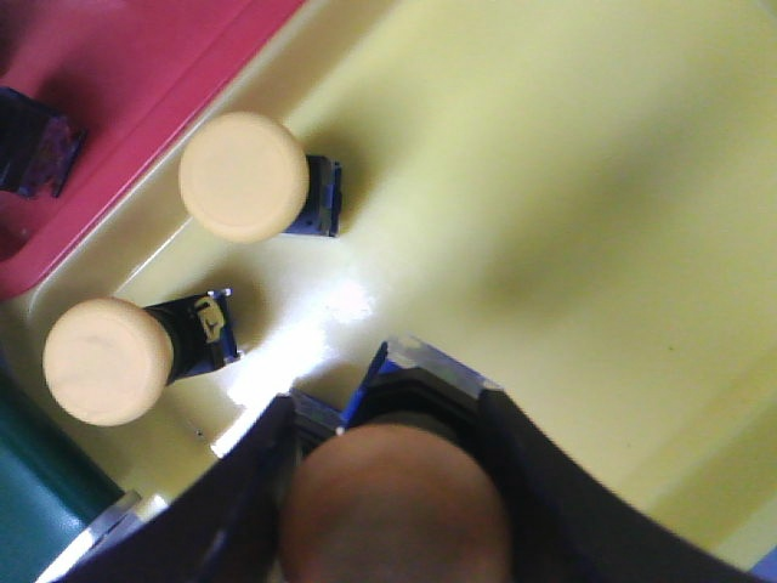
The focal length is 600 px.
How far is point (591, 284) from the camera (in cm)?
24.0
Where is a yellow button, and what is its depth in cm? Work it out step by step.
Pixel: (244, 181)
Edges: (185, 148), (301, 206)
Span in pixels = √((301 - 185)² + (206 - 148)²) = 130 px
Physical span ≈ 3.8 cm
Depth = focal length × physical span / span in pixels = 600 × 3.8 / 130 = 17.5 cm
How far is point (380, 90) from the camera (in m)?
0.25
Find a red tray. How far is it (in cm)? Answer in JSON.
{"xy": [134, 67], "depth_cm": 25.3}
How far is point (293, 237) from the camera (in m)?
0.25
